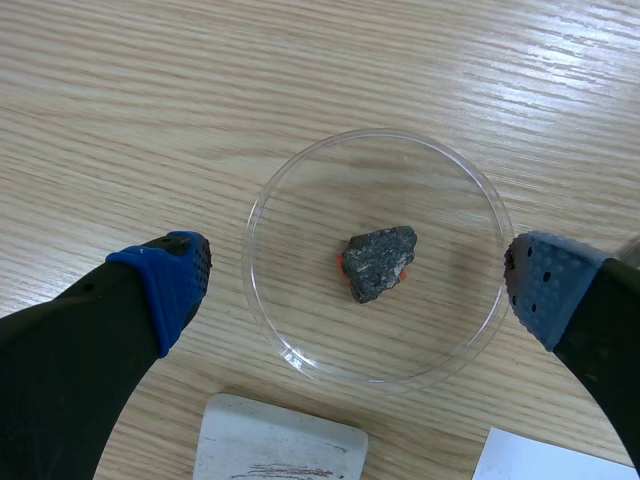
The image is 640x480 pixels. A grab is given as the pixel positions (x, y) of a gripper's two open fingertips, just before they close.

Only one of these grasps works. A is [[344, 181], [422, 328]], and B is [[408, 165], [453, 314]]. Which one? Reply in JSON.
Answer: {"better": "A", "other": "slips"}

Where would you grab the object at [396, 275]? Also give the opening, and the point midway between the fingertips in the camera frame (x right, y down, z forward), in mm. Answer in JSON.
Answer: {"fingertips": [[353, 202], [384, 323]], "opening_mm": 46, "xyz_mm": [17, 6, 142]}

